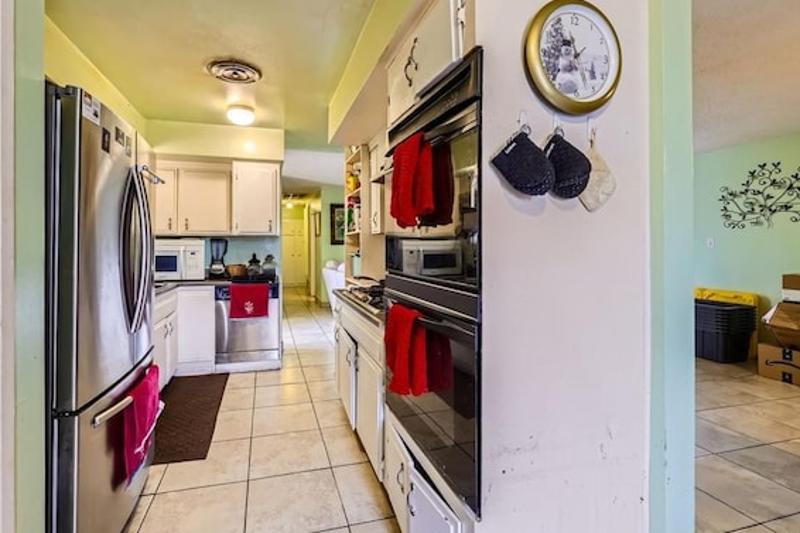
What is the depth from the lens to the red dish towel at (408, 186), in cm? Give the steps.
Edges: (408, 137), (401, 227)
True size parallel to the image plane ≈ 32.4 cm
Size in pixels = √((408 − 401)² + (227 − 137)²) = 90 px
Focal length ≈ 390 px
Depth = focal length × true size / size in pixels = 390 × 32.4 / 90 = 140.4 cm
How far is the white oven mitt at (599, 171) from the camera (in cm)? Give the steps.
Edges: (595, 131), (584, 208)
True size parallel to the image plane ≈ 23.8 cm
Size in pixels = √((595 − 584)² + (208 − 131)²) = 78 px
Depth = focal length × true size / size in pixels = 390 × 23.8 / 78 = 119.0 cm
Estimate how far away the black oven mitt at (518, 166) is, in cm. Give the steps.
Edges: (506, 142), (549, 191)
True size parallel to the image plane ≈ 18.0 cm
Size in pixels = √((549 − 506)² + (191 − 142)²) = 65 px
Depth = focal length × true size / size in pixels = 390 × 18.0 / 65 = 108.0 cm
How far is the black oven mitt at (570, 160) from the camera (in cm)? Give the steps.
Edges: (557, 128), (571, 199)
True size parallel to the image plane ≈ 20.7 cm
Size in pixels = √((571 − 557)² + (199 − 128)²) = 72 px
Depth = focal length × true size / size in pixels = 390 × 20.7 / 72 = 112.1 cm
